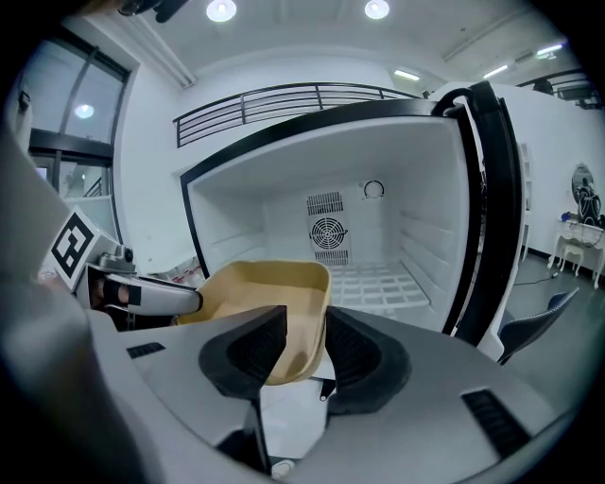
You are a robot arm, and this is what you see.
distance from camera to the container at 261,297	16.5cm
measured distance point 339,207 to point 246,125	291.8cm
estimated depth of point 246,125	213.3cm
